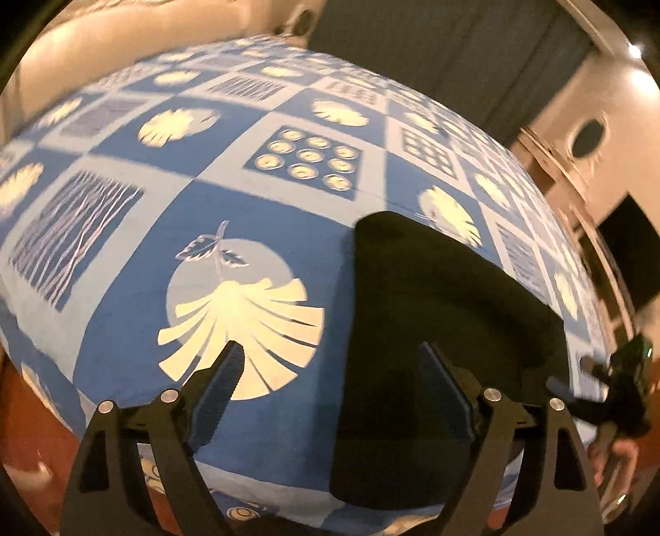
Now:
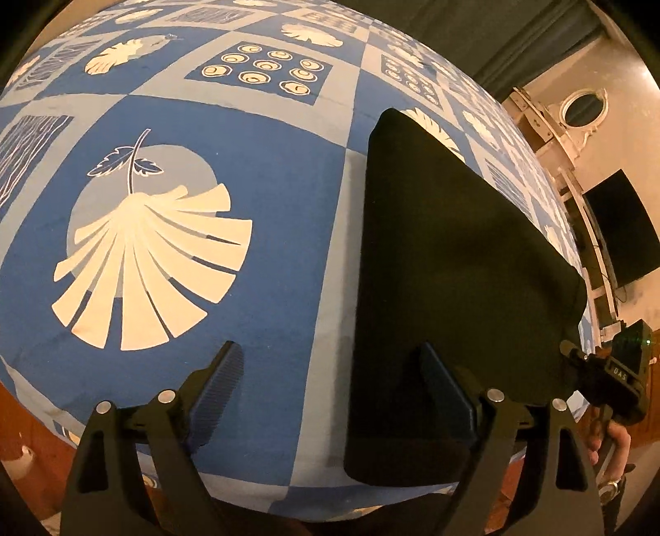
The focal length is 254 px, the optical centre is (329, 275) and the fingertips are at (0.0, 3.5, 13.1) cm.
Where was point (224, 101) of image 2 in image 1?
[282, 198]
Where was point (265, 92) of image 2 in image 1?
[314, 189]
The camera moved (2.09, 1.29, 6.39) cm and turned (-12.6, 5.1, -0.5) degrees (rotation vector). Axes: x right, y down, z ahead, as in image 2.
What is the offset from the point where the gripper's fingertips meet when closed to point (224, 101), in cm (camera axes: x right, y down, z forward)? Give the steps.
Match in image 1: (282, 198)
Lens distortion: too large to triangulate
Depth ≈ 16.9 cm
Right of the camera ≈ -9.2 cm
Down from the camera ≈ -15.2 cm
Offset = (right, down, depth) − fingertips = (-9.2, -15.2, 16.9) − (0.0, 3.5, 13.1) = (-9.2, -18.7, 3.8) cm
If I closed now, would that point be between the fingertips? no
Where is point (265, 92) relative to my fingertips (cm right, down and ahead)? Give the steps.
Match in image 1: (314, 189)
Lens distortion: too large to triangulate
Depth ≈ 19.1 cm
Right of the camera ≈ -6.2 cm
Down from the camera ≈ -17.5 cm
Offset = (right, down, depth) − fingertips = (-6.2, -17.5, 19.1) − (0.0, 3.5, 13.1) = (-6.2, -21.0, 6.0) cm
If I closed now, would that point be between the fingertips? no
